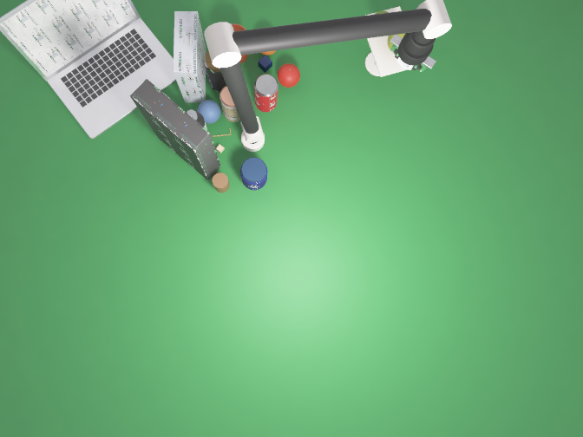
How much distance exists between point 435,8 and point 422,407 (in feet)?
3.302

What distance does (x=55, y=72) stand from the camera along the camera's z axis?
134.1 cm

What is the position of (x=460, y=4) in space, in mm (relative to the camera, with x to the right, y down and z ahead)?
(532, -674, 1483)

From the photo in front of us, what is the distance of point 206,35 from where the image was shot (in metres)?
0.793

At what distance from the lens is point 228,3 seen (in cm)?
143.1

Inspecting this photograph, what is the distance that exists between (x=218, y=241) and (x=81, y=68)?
0.653m

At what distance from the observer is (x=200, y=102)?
1.376 m

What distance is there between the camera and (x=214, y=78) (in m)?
1.288

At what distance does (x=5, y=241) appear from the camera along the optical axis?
1.279 m

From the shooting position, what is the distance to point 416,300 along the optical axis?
4.379 feet

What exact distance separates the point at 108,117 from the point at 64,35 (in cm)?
25.0

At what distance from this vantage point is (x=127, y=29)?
1.383 m

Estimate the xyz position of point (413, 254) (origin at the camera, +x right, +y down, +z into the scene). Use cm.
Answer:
(35.2, 10.4, 135.4)

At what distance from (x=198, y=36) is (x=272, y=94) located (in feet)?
0.800

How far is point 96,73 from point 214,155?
47.8cm

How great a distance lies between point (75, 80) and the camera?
1.348 m

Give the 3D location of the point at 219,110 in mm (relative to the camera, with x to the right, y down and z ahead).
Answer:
(-206, -311, 1333)

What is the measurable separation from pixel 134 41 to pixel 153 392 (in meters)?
1.013
